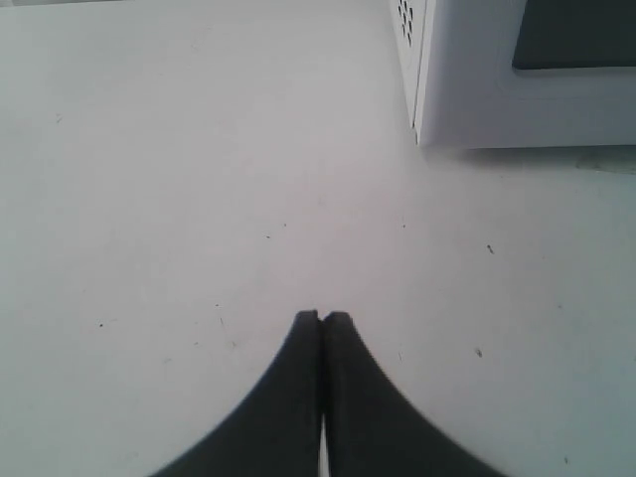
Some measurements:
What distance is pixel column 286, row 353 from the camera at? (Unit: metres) Roughly 0.094 metres
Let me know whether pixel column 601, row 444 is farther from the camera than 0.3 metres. No
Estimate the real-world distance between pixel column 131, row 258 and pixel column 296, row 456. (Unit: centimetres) Roughly 28.5 centimetres
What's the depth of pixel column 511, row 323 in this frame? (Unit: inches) Roughly 10.7 inches
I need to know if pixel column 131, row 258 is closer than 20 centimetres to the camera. No
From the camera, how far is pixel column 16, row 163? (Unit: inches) Roughly 16.0 inches
